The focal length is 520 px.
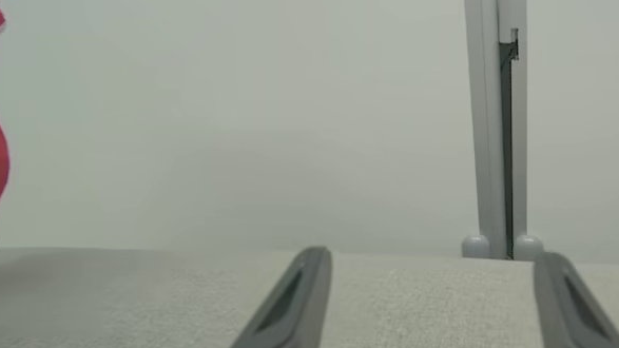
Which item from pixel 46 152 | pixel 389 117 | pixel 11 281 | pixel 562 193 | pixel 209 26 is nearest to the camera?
pixel 11 281

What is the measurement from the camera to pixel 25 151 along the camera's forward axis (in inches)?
39.04

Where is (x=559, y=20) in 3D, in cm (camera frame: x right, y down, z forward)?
(26.3, -16.8, 52.4)

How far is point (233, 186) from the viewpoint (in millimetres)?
812

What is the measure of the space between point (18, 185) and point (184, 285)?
28.64 inches

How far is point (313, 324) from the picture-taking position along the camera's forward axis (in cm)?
9.1

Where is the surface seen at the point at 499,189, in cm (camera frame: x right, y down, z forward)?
(23.9, 1.6, 62.6)

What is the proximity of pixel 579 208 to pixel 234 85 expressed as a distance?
0.479 m

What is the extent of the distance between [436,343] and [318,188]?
46.9 cm

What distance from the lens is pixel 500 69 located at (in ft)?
1.908

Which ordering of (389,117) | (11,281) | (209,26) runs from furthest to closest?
(209,26) → (389,117) → (11,281)

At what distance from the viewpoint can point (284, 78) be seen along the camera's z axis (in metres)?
0.705

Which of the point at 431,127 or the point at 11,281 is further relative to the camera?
the point at 431,127

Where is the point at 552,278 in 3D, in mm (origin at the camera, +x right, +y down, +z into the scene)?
(45, 19, 88)

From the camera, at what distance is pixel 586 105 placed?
21.15 inches

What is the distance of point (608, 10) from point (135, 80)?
2.077 feet

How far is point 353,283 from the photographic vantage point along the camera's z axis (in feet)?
1.242

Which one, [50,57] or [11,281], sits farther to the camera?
[50,57]

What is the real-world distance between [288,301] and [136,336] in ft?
0.989

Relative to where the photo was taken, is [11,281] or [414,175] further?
[414,175]

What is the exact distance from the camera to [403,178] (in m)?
0.676

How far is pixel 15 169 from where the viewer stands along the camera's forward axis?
1.022m
